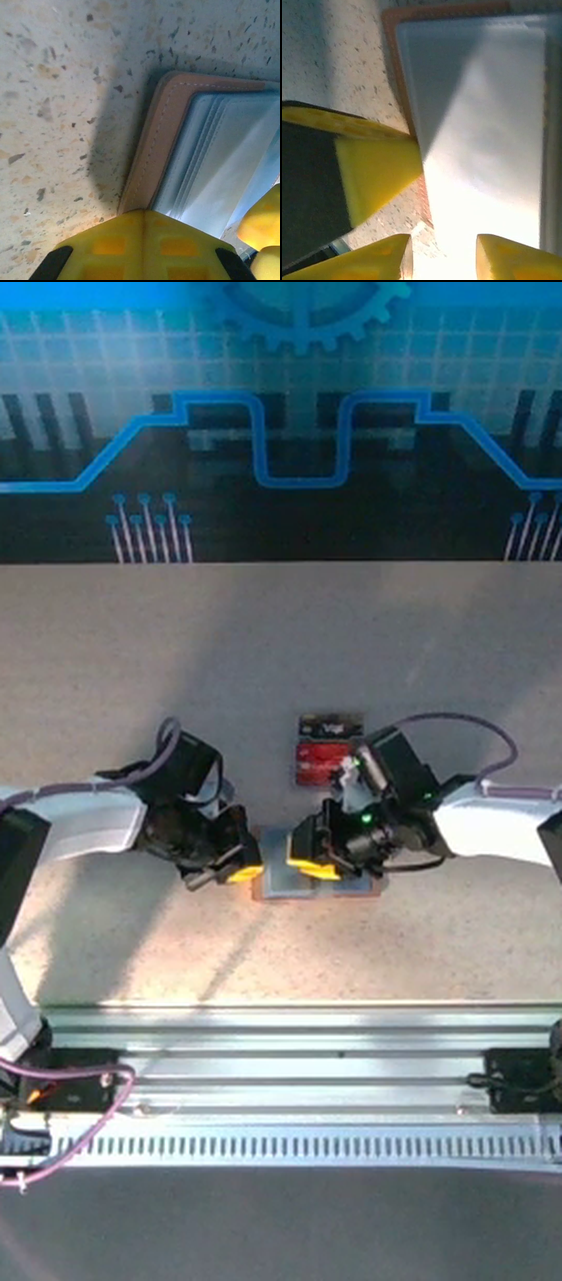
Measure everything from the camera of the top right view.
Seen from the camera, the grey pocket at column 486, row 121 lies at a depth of 0.088 metres.
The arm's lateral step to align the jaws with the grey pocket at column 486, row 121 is 0.012 metres to the right.
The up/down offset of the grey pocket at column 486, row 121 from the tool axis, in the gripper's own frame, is 0.036 metres up.
